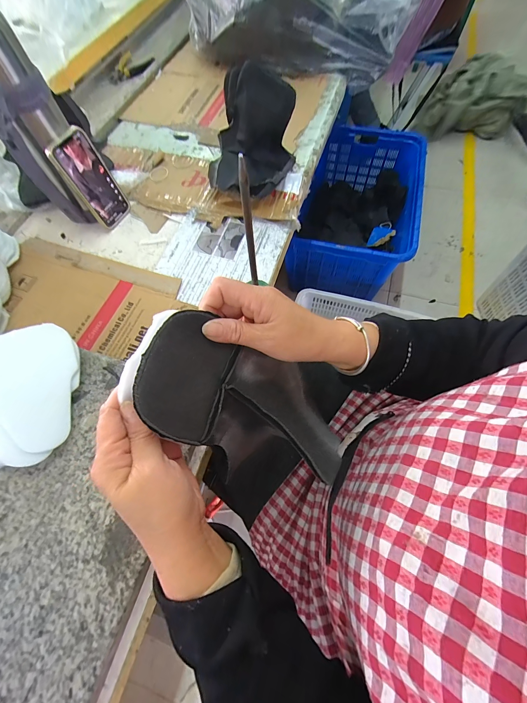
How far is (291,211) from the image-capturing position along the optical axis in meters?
0.555

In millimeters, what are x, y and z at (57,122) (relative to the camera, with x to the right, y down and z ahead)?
(-338, -375, 463)

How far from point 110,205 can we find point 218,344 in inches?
18.88

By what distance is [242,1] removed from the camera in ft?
2.190

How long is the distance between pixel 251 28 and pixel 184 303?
0.775 m

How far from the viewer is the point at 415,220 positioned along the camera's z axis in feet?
3.385

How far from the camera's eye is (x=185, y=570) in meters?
0.205

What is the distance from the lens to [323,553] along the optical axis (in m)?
0.331

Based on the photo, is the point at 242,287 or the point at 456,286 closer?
the point at 242,287

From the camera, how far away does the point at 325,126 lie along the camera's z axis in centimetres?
68.1

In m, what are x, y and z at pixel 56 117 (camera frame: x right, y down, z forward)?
(-0.337, -0.381, 0.459)

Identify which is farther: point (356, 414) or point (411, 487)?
point (356, 414)

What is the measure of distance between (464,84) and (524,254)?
4.872 feet

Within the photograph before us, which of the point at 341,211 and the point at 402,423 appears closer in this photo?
the point at 402,423

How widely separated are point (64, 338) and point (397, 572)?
1.503 ft

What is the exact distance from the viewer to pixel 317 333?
0.263 meters

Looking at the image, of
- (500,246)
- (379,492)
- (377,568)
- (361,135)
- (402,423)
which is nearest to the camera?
(377,568)

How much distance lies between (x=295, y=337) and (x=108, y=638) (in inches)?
14.43

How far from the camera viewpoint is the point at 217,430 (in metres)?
0.266

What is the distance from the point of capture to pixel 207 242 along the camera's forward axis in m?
0.549

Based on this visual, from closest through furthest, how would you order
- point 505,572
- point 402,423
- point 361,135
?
point 505,572 < point 402,423 < point 361,135

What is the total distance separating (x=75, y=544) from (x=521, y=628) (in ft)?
1.325

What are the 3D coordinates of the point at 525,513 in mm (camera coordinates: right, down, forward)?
(130, 80, 140)
